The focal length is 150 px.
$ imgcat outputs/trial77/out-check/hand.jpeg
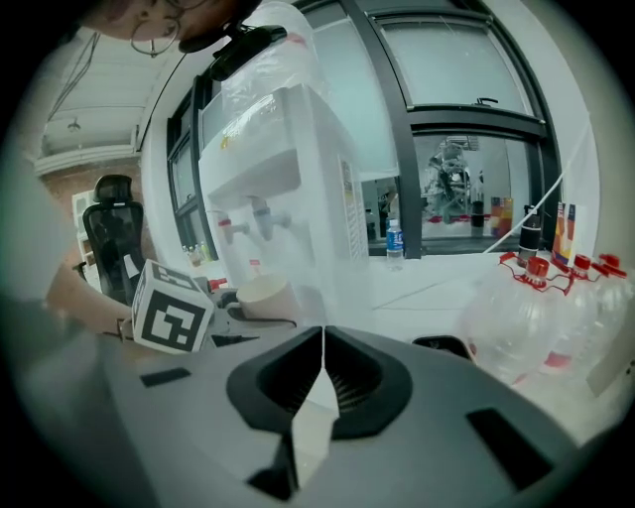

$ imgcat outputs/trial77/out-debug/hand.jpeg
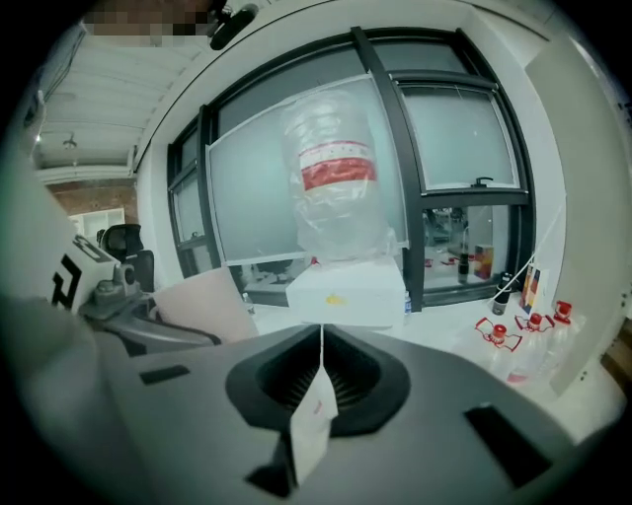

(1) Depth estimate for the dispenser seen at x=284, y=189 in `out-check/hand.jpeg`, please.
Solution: 214 mm
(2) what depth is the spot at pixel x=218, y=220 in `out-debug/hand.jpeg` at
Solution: 1236 mm
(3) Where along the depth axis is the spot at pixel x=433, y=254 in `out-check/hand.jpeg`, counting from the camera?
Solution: 609 mm
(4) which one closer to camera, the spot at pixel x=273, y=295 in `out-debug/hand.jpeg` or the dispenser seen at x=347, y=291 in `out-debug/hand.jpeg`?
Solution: the dispenser seen at x=347, y=291 in `out-debug/hand.jpeg`
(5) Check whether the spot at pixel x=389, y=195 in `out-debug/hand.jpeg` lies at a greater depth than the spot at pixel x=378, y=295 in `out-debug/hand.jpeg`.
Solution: yes
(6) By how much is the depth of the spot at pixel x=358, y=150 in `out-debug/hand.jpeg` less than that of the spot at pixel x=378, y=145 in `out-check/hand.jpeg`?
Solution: 306 mm
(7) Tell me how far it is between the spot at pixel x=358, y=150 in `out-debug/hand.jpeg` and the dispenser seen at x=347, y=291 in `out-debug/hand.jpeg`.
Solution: 321 mm
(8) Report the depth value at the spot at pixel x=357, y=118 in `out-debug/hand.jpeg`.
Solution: 291 mm
